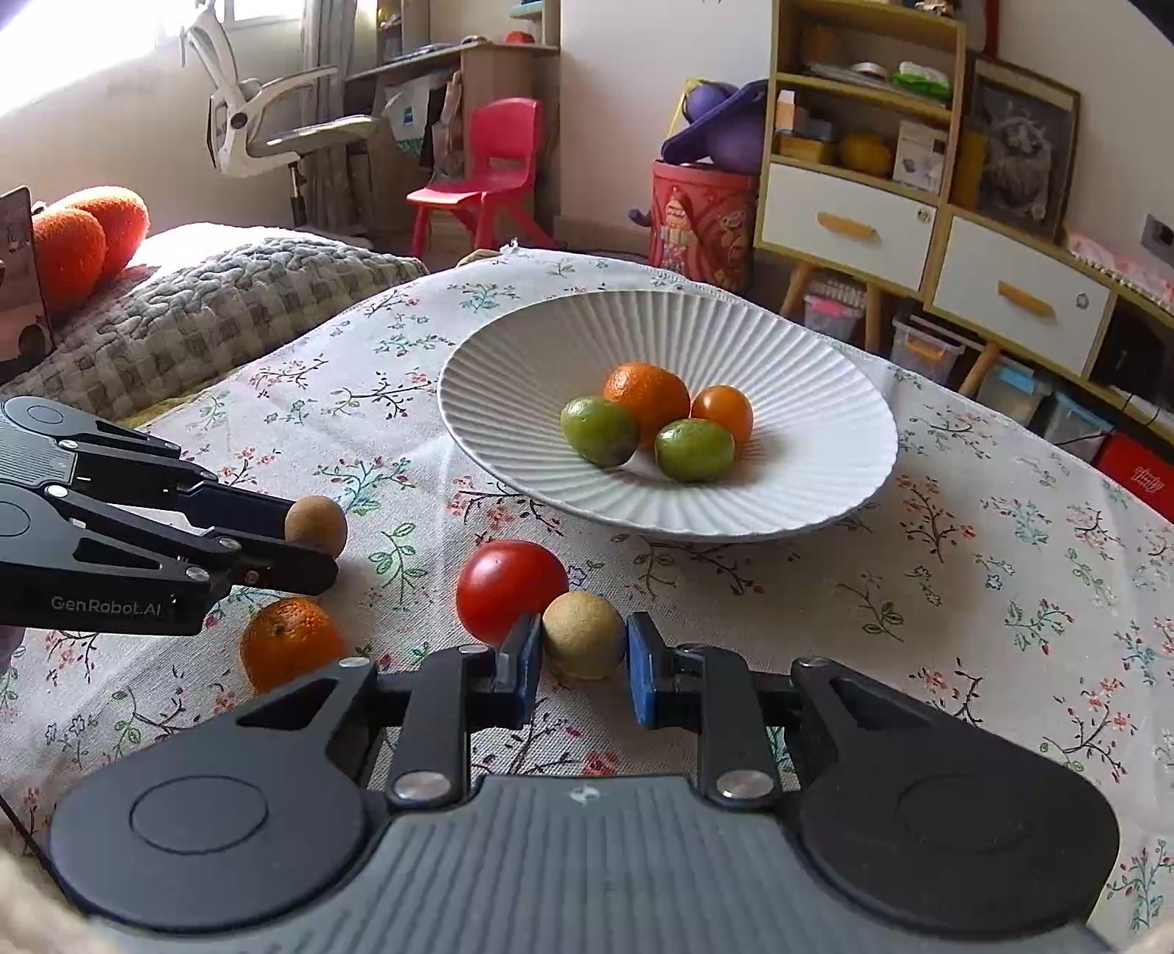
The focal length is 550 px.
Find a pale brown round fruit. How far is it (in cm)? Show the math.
Pixel: (584, 633)
Edge pixels: (579, 591), (590, 680)
Size in the image = √((590 - 579)² + (680 - 591)²) = 90 px
Physical size ≈ 2.3 cm
Distance from the camera = focal length × physical size / size in the image = 550 × 2.3 / 90 = 14.1 cm
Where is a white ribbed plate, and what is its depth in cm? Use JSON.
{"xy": [822, 412], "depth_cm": 24.8}
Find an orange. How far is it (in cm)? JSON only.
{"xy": [290, 643], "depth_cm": 14.7}
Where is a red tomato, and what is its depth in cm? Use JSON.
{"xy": [511, 589], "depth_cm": 16.3}
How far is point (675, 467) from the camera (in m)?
0.23
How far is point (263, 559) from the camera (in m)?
0.16
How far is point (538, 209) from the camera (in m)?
1.65
